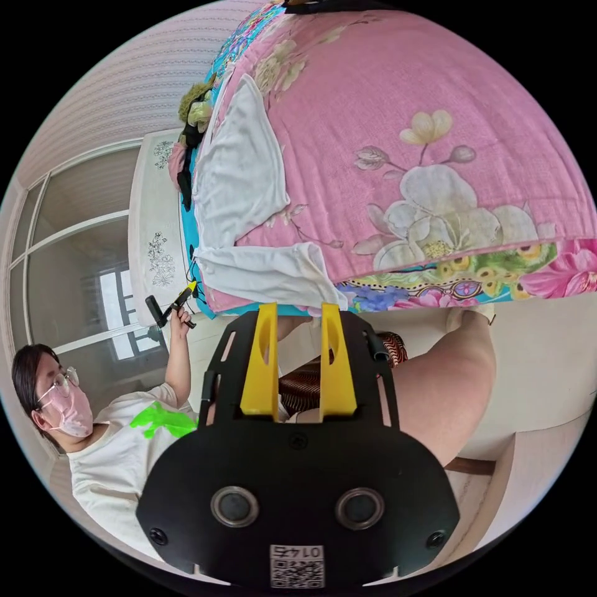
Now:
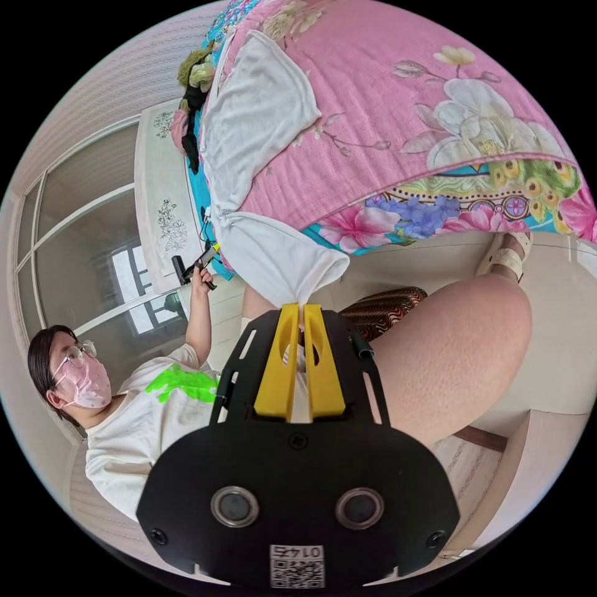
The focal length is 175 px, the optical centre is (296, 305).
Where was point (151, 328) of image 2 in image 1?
[131, 356]
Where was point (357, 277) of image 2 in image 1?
hidden
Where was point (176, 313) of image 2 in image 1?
[158, 343]
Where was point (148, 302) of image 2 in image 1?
[132, 332]
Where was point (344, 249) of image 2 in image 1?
[312, 313]
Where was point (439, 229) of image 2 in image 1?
[391, 307]
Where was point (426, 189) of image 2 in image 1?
[376, 281]
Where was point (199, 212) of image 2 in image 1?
[188, 251]
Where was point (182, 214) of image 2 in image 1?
[172, 249]
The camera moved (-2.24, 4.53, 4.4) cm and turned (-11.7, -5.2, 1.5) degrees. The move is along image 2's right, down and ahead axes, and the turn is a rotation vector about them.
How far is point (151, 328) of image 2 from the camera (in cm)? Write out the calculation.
In image 1: (131, 356)
Lens distortion: too large to triangulate
Depth by eye ≈ 113.7 cm
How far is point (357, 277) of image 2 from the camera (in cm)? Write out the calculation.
In image 1: hidden, so can't triangulate
Depth by eye ≈ 89.3 cm
